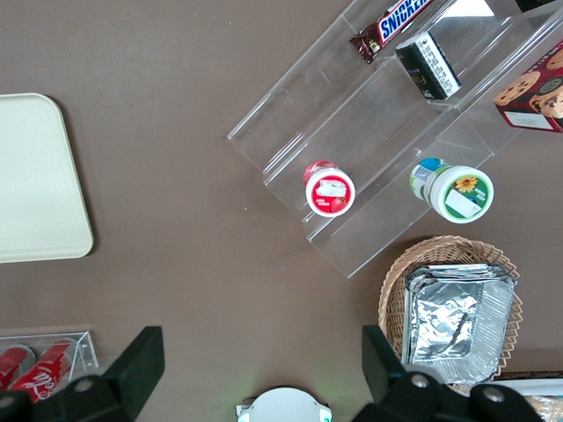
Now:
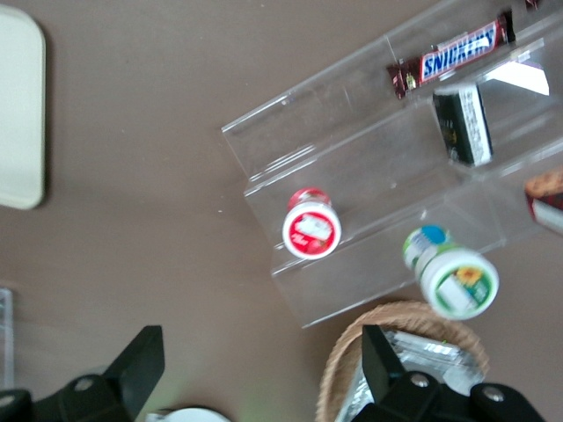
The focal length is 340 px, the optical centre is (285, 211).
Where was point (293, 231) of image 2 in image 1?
[315, 197]
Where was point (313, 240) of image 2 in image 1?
[334, 199]
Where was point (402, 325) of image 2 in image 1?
[433, 258]
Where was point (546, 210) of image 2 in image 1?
[517, 113]
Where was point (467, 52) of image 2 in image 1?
[414, 5]
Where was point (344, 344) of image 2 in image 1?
[388, 288]
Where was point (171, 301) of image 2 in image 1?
[227, 299]
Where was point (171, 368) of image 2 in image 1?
[243, 360]
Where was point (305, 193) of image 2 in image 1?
[315, 166]
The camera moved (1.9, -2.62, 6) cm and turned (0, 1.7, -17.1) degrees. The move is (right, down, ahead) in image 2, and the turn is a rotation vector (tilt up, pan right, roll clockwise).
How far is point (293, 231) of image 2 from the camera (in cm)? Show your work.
In image 1: (315, 197)
Lens distortion: small
Corrected for the turn = (315, 197) rotated by (0, -1.7, 17.1) degrees = (308, 205)
Disparity in y = 205 - 231 = -26 px
Pixels from centre = 205 - 211 = -6 px
Depth = (focal length · move down - pixels from centre · move ahead) / disparity = (340 · (-2.62) - (-6) · 6) / (-26) = (-890.8 - (-36)) / (-26) = -854.8 / (-26) = 32.9 cm
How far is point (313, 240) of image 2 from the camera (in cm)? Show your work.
In image 1: (334, 199)
Lens distortion: small
Corrected for the turn = (334, 199) rotated by (0, -1.7, 17.1) degrees = (325, 212)
Disparity in y = 212 - 240 = -28 px
Pixels from centre = 212 - 211 = 1 px
Depth = (focal length · move down - pixels from centre · move ahead) / disparity = (340 · (-2.62) - 1 · 6) / (-28) = (-890.8 - 6) / (-28) = -896.8 / (-28) = 32.0 cm
